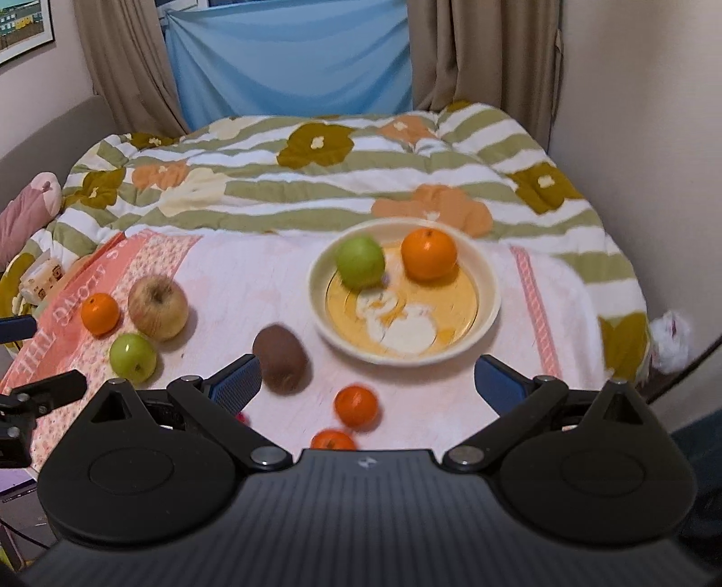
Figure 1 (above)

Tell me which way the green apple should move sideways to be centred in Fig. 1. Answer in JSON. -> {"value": "right"}
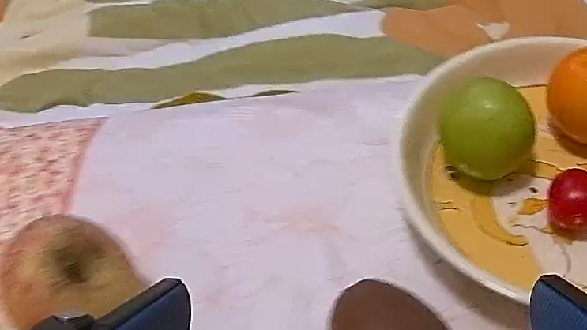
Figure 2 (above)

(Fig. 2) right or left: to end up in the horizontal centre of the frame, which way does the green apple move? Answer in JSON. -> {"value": "left"}
